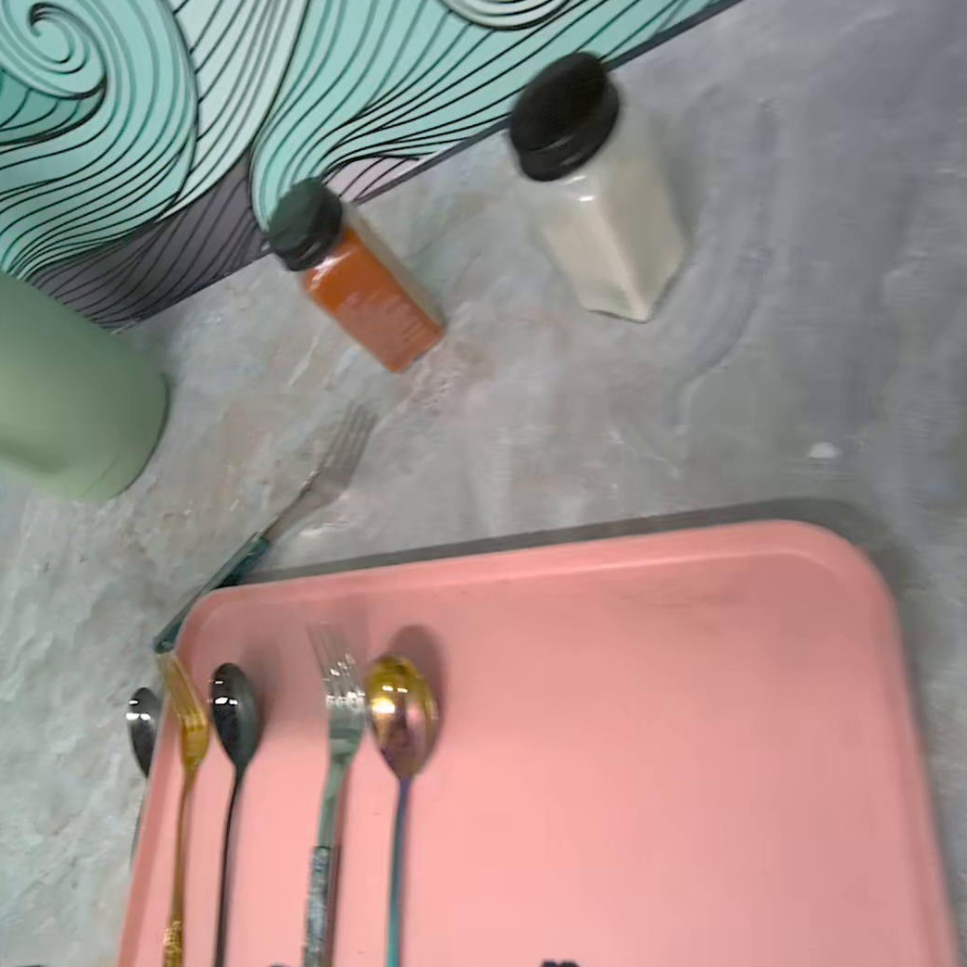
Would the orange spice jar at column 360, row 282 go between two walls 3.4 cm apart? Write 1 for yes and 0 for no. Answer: 0
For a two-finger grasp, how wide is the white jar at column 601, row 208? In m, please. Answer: The white jar at column 601, row 208: about 0.058 m.
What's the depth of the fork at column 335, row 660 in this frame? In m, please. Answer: It's 0.329 m away.
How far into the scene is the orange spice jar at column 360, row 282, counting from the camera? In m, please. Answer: Around 0.326 m.
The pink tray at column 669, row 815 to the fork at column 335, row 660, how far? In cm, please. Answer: About 17.0 cm.
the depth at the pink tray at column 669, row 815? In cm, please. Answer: 23.1 cm.
